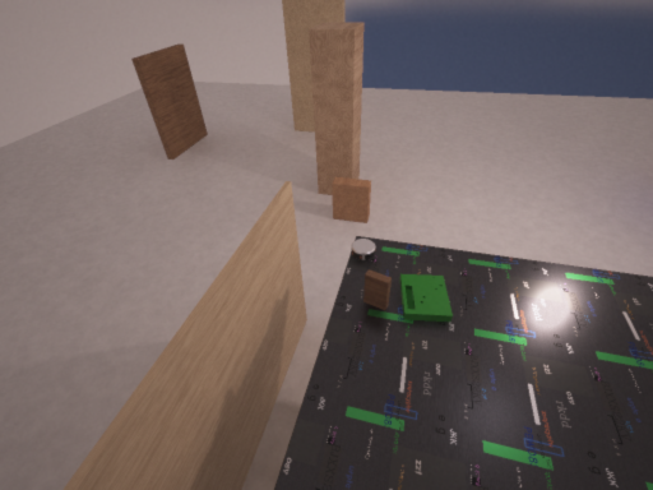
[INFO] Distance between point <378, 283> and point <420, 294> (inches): 6.1
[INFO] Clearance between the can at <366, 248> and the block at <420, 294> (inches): 5.2
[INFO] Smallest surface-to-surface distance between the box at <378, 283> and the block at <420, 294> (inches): 1.6
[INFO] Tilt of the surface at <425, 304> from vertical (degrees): 90
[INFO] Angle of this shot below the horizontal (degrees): 40
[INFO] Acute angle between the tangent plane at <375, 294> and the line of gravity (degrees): 0
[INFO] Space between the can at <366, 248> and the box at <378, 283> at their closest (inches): 6.5
